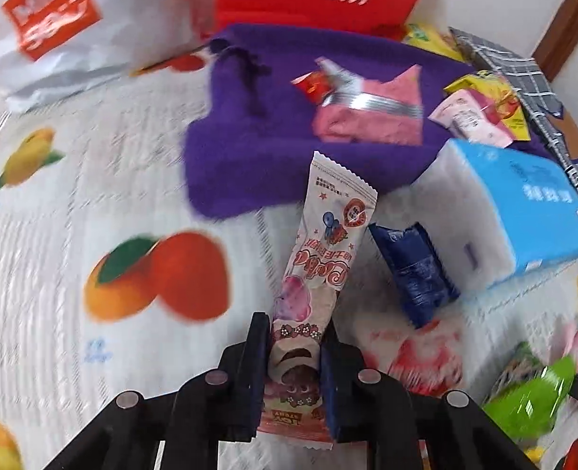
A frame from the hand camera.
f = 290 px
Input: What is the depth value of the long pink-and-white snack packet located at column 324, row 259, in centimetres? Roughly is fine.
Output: Approximately 11cm.
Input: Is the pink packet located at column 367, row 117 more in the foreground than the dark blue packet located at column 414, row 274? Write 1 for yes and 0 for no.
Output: 0
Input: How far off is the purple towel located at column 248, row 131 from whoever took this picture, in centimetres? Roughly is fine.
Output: Approximately 15cm.
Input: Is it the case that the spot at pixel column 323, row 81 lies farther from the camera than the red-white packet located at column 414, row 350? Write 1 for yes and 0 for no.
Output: 1
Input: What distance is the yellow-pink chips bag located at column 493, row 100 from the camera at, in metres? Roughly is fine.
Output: Approximately 0.22m.
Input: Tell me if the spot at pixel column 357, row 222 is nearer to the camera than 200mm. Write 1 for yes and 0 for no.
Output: 1
